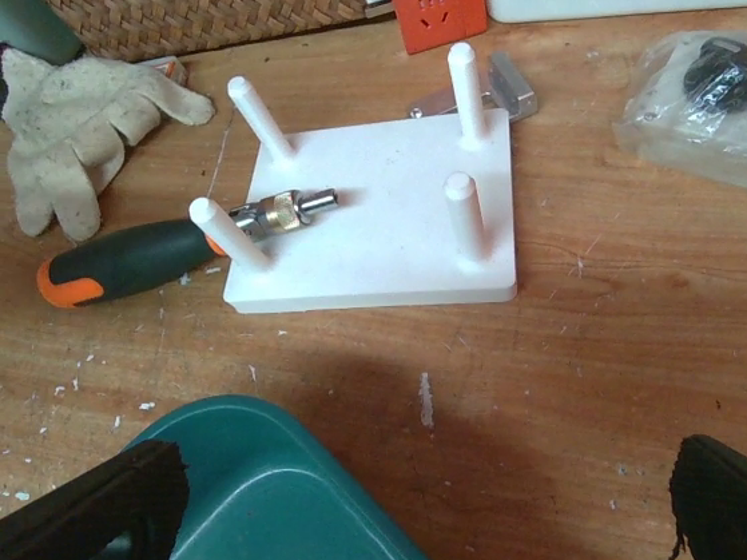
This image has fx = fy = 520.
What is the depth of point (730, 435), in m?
0.216
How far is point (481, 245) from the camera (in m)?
0.251
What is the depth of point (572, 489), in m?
0.219
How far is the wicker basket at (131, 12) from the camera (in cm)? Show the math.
Real span ~ 23.5 cm
Edges: (59, 13), (364, 13)
Apparent span = 364 - 59 = 305 px
Depth = focal length * real span / apparent span = 520 * 23.5 / 305 = 40.1 cm
